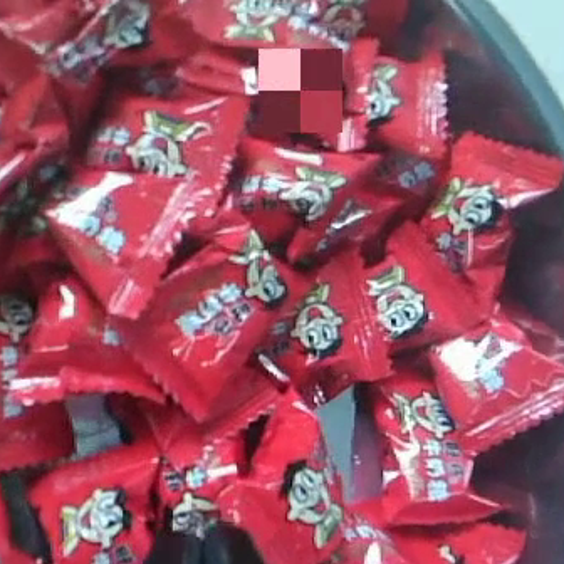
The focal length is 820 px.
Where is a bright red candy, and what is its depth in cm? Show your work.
Position in the image: (499, 386)
Endpoints: (445, 406), (546, 356)
Size in pixels = √((546 - 445)² + (406 - 356)²) = 113 px
Physical size ≈ 2.4 cm
Distance = focal length × physical size / size in pixels = 820 × 2.4 / 113 = 17.4 cm
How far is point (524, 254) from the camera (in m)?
0.196
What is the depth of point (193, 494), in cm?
16.6
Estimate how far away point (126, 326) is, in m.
0.158
